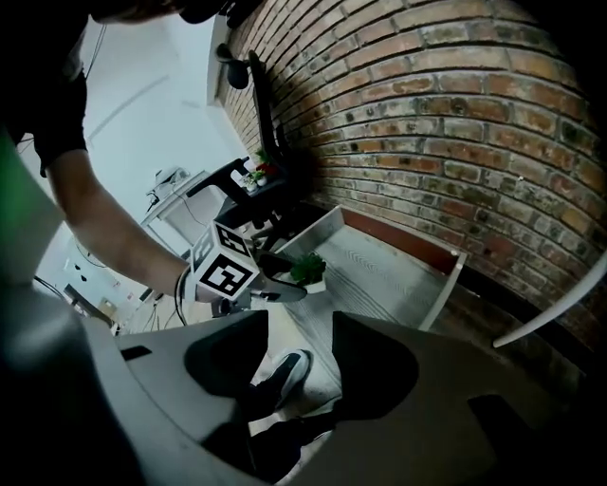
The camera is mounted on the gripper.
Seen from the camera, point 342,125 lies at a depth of 46.7 cm.
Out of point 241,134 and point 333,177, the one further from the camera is point 241,134.
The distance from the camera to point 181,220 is 134.1 cm.
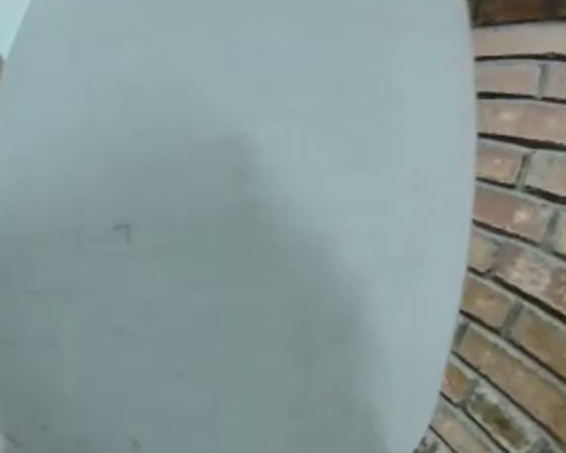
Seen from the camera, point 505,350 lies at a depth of 31.9 cm.
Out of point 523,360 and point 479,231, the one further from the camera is point 479,231.
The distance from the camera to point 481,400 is 32.4 cm.
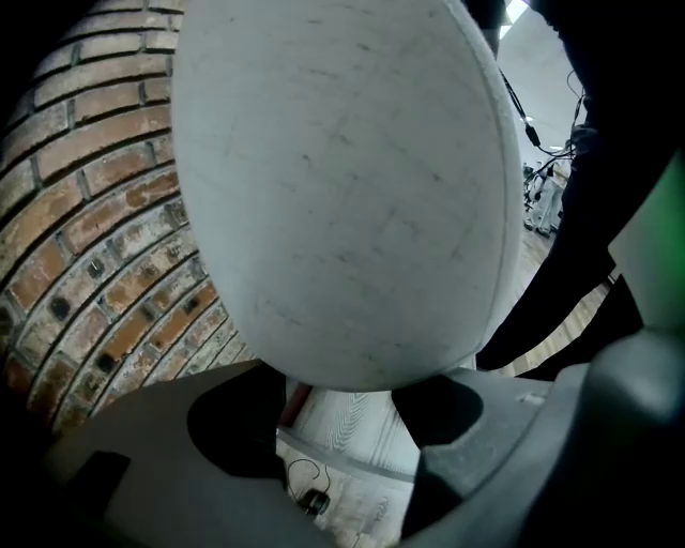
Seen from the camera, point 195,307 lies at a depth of 27.2 cm.
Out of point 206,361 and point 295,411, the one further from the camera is point 206,361.
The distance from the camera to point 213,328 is 31.7 cm.
